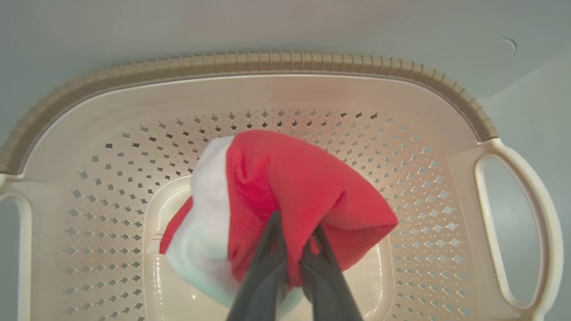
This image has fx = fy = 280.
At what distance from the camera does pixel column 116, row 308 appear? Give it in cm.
20.3 centimetres
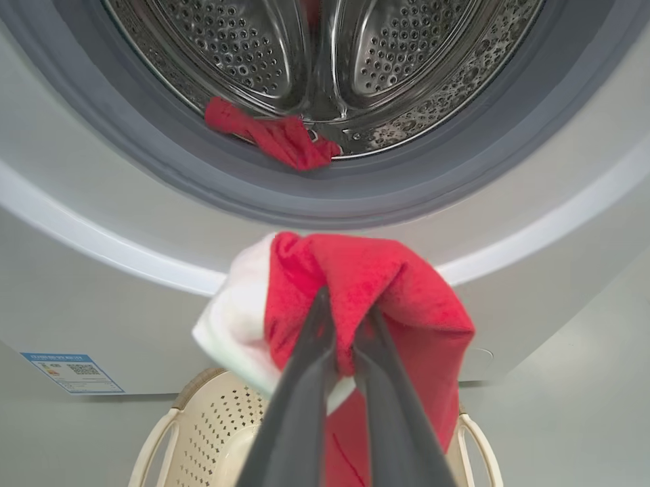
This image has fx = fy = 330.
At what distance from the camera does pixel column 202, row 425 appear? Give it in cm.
31.5 centimetres
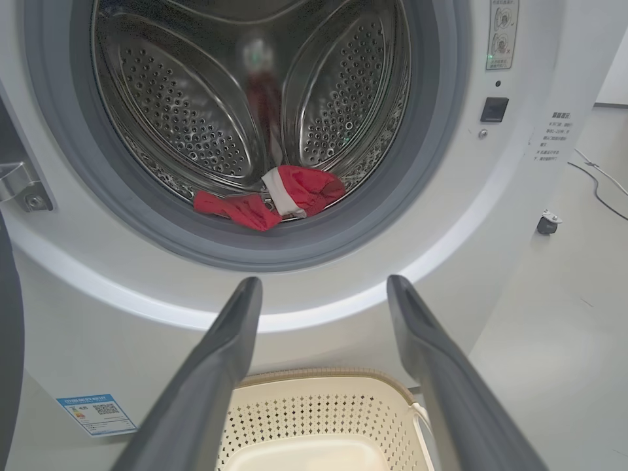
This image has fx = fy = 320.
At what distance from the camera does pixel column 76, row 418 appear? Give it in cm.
38.4 centimetres
